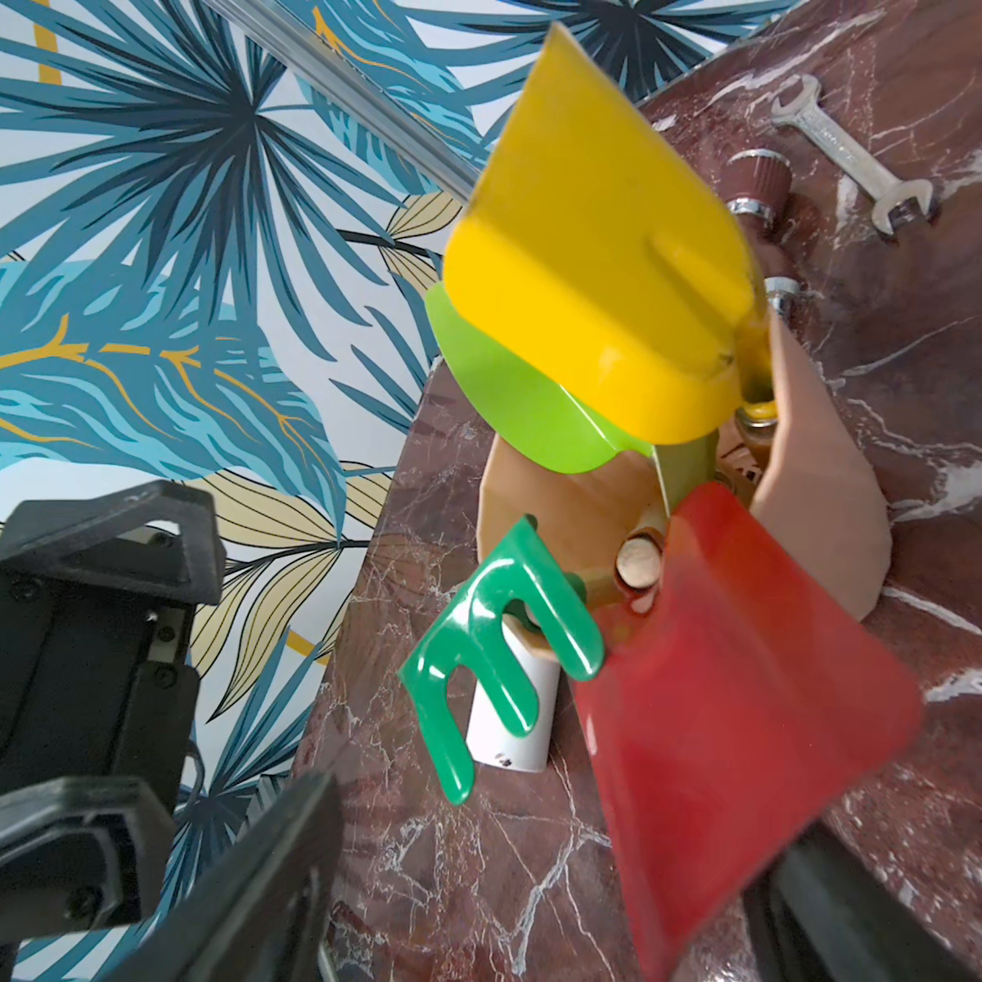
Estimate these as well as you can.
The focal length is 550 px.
> Answer farther or closer: relative to the camera, which way must the silver wrench at (x=851, y=161) move to reach the yellow scoop at (x=597, y=255)?
Closer.
> For the yellow scoop at (x=597, y=255), the stationary target, which direction must the silver wrench at (x=851, y=161) be moved horizontally in the image?
Left.
> Is the yellow scoop at (x=597, y=255) narrow enough to fit in a gripper that opens to 5.1 centimeters? (yes/no)
No.
